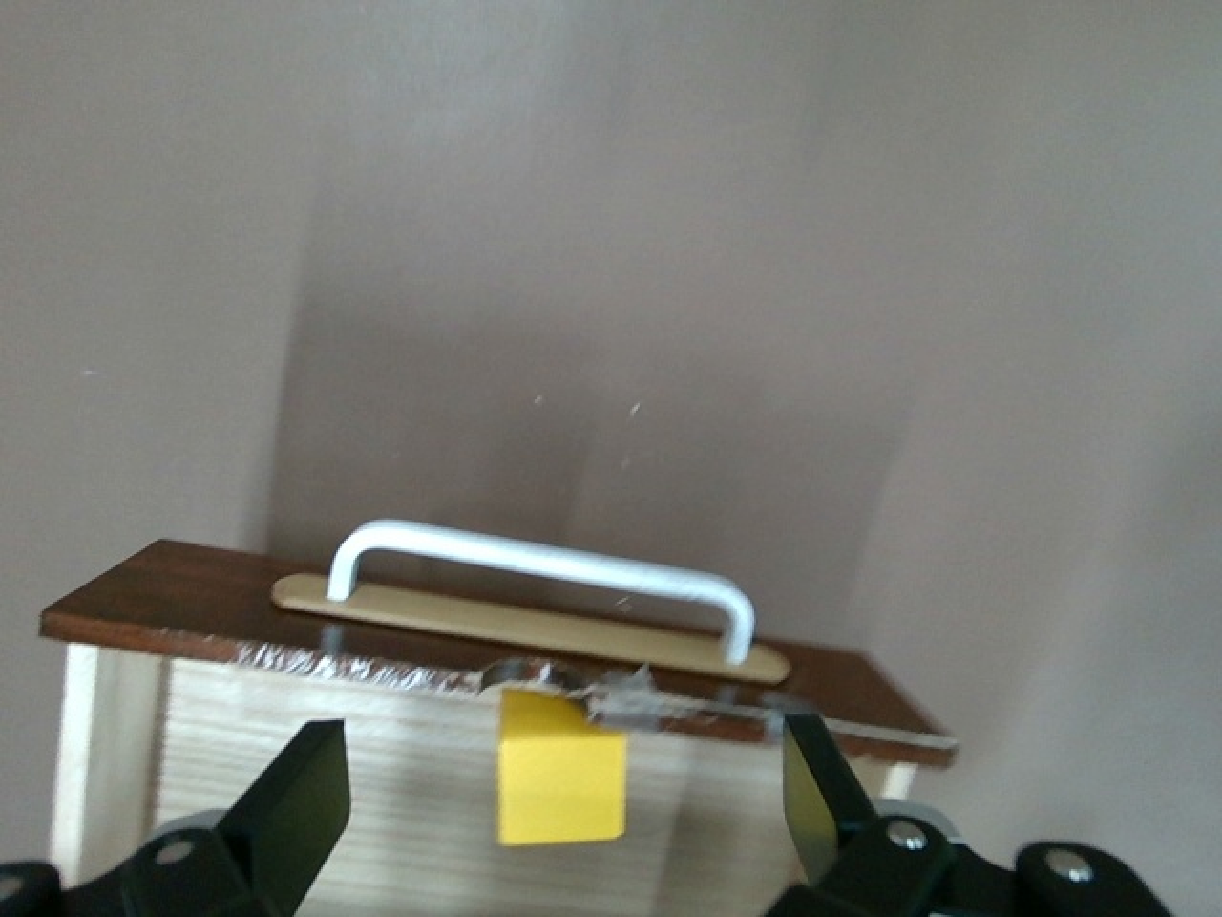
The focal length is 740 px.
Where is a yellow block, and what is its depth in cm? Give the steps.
Position in the image: (562, 765)
Edge pixels: (499, 767), (625, 767)
Size in the image = 625 − 499 = 126 px
Actual size ≈ 4.7 cm
Depth = focal length × actual size / size in the image = 740 × 4.7 / 126 = 27.6 cm
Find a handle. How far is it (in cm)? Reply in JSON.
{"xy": [422, 539], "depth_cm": 27.7}
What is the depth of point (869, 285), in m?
0.41
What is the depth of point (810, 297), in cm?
41.3
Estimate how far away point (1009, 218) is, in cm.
41.3
